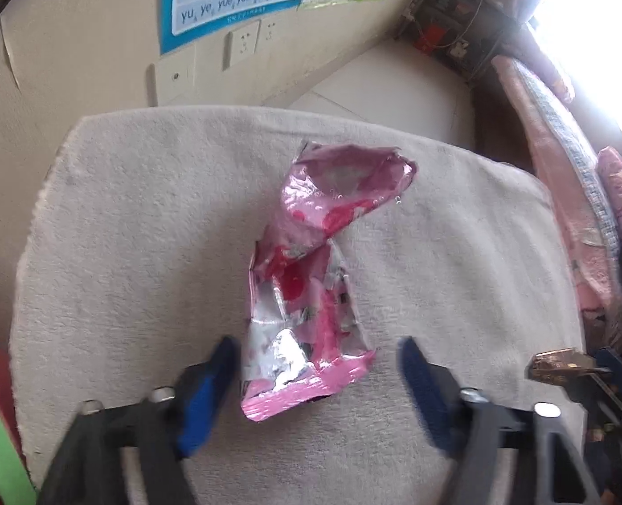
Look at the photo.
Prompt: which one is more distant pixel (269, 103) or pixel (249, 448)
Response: pixel (269, 103)

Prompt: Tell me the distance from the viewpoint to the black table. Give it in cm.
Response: black table not visible

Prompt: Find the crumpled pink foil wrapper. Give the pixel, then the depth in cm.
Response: (310, 284), 12.1 cm

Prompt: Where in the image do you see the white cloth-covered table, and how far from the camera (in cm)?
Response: (141, 240), 12.2 cm

